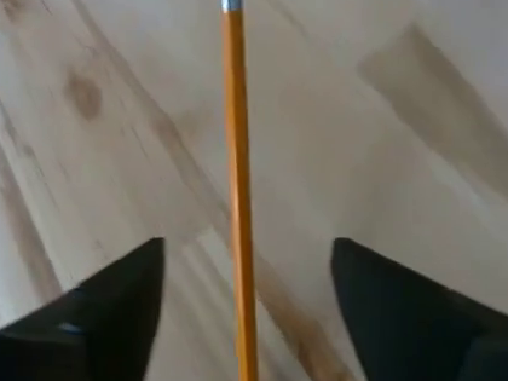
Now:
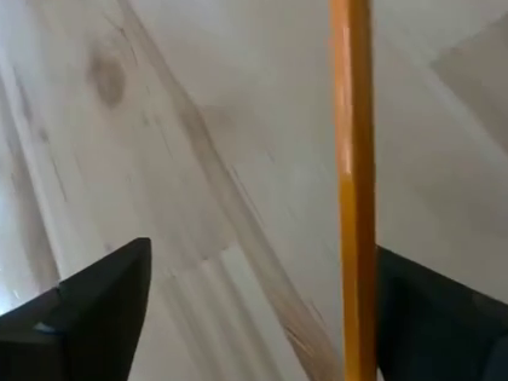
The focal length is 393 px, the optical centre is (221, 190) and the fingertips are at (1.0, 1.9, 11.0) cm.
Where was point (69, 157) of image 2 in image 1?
[54, 168]
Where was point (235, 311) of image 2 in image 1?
[215, 286]
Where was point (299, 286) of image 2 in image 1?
[268, 260]
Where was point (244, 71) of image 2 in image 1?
[205, 82]
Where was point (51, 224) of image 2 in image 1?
[43, 229]
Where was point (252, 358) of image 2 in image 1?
[234, 325]
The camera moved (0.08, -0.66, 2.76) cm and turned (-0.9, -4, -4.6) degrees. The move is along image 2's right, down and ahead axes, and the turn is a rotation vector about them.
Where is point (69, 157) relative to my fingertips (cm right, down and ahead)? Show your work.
In image 1: (54, 168)
Lens distortion: small
With the camera's turn undone = (54, 168) rotated by (0.9, 4, 4.6) degrees = (88, 151)
Shift in x = 88 - 69 = 19 px
Pixels from centre = 88 - 221 = -133 px
Depth = (focal length * move right - pixels from centre * move ahead) / shift = (393 * 0.08 - (-133) * 2.76) / 19 = (31.44 - (-367.08)) / 19 = 398.52 / 19 = 21.0 cm
Right of the camera = (x - centre x) * depth / focal length = (69 - 221) * 21.0 / 393 = -8.1 cm
Down from the camera = (y - centre y) * depth / focal length = (157 - 190) * 21.0 / 393 = -1.8 cm
From the fingertips = (right, down, depth) - fingertips = (-8.1, -1.8, 21.0) - (1.0, 1.9, 11.0) = (-9.1, -3.7, 10.0) cm
Between the fingers? no
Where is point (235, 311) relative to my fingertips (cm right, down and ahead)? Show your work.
In image 1: (215, 286)
Lens distortion: small
With the camera's turn undone = (215, 286) rotated by (0.9, 4, 4.6) degrees = (235, 280)
Shift in y = 280 - 311 = -31 px
Pixels from centre = 280 - 190 = 90 px
Depth = (focal length * move down - pixels from centre * move ahead) / shift = (393 * (-0.66) - 90 * 2.76) / (-31) = (-259.38 - 248.4) / (-31) = -507.78 / (-31) = 16.4 cm
Right of the camera = (x - centre x) * depth / focal length = (235 - 221) * 16.4 / 393 = 0.6 cm
Down from the camera = (y - centre y) * depth / focal length = (311 - 190) * 16.4 / 393 = 5.0 cm
From the fingertips = (right, down, depth) - fingertips = (0.6, 5.0, 16.4) - (1.0, 1.9, 11.0) = (-0.4, 3.1, 5.4) cm
Between the fingers? no
